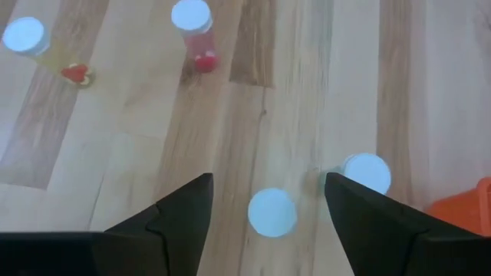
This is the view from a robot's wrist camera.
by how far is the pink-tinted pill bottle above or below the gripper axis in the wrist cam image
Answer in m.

Up by 0.077m.

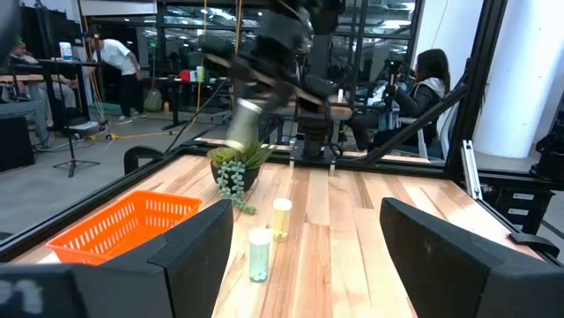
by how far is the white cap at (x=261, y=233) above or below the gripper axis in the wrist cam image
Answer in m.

Down by 0.140m.

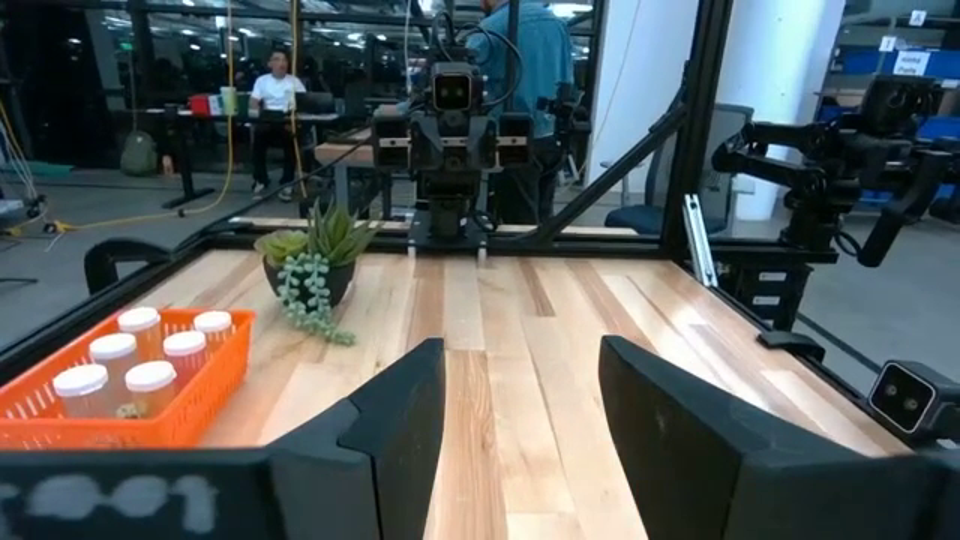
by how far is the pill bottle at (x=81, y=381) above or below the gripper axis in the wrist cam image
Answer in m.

Down by 0.109m.

